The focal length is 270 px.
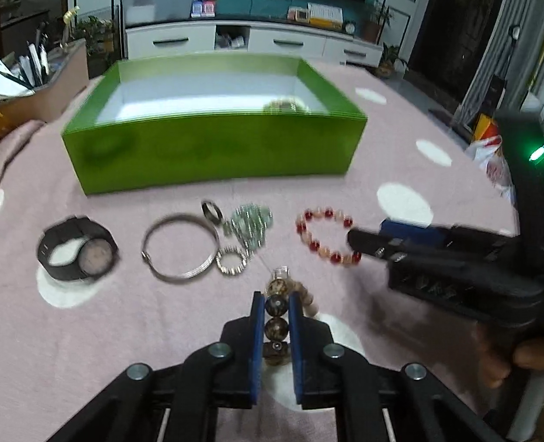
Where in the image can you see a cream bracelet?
(286, 106)

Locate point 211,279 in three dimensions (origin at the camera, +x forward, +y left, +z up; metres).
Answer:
(0.182, 0.043, -0.041)

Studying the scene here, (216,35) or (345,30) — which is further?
(345,30)

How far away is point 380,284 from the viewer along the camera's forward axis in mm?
197

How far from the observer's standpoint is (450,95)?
1.995 m

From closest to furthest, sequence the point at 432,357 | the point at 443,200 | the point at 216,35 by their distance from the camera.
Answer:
the point at 432,357, the point at 443,200, the point at 216,35

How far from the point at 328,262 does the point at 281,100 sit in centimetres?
20.6

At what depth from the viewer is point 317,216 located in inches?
9.20

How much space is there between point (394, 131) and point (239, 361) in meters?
0.428

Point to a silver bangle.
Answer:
(179,251)

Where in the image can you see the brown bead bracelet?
[276, 328]

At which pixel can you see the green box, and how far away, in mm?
(210, 160), 225 mm

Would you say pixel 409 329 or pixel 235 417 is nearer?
pixel 235 417

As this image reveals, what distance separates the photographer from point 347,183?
275mm

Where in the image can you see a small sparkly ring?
(232,260)

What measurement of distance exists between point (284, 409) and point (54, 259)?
0.207 metres

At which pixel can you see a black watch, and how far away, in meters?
(77,253), 0.142 meters

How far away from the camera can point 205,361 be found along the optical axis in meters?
0.066

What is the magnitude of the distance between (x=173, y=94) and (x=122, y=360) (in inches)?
13.85

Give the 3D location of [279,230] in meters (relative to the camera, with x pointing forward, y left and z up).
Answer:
(0.219, -0.006, -0.008)

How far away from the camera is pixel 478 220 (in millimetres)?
279

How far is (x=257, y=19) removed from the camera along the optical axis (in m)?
1.499

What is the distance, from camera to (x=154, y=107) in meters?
0.329
